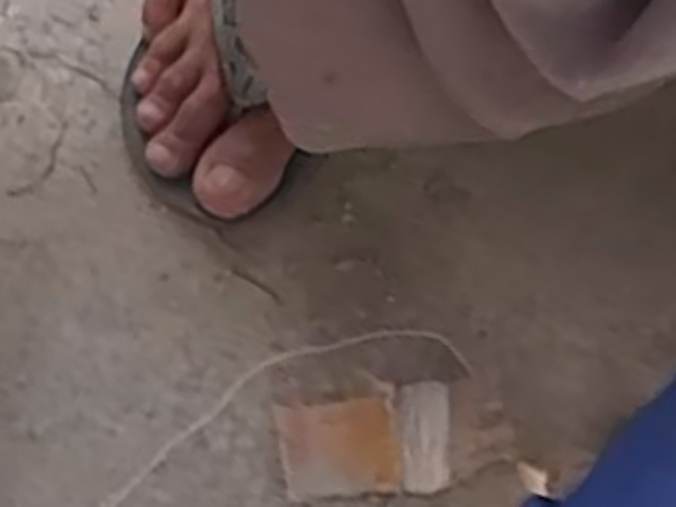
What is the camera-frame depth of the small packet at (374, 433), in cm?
53.3
